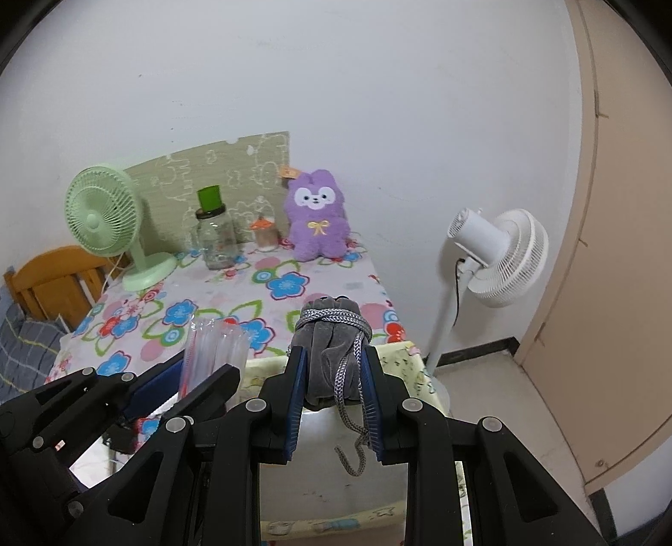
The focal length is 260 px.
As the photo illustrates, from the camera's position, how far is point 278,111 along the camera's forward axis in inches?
21.08

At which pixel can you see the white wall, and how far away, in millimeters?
(335, 102), 541 millimeters

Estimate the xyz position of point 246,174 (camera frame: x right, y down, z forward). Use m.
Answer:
(-0.223, -0.249, 0.603)

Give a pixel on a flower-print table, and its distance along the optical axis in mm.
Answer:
[266,307], 443 mm

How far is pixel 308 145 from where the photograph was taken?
59.0 centimetres

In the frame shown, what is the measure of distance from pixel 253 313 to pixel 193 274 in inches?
9.36

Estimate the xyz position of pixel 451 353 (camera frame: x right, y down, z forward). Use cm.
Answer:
(53.8, 36.7, 110.7)

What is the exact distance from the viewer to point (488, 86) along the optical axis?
52.7cm

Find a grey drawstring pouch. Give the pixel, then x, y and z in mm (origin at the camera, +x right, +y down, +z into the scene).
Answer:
(331,359), at (-2, 39, 115)

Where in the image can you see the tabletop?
(292, 303)

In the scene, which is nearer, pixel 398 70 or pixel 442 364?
pixel 398 70

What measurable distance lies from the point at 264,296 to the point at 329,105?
18.44 inches

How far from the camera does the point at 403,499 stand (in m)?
0.168

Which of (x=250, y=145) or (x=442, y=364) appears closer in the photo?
(x=250, y=145)

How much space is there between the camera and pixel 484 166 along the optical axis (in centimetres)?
65.8

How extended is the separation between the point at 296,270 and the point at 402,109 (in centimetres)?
48.3

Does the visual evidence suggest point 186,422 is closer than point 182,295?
Yes

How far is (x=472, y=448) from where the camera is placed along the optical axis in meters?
0.059

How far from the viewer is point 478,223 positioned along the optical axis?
57.2cm

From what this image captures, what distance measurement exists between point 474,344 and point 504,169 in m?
0.800

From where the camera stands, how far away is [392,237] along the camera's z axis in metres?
0.748
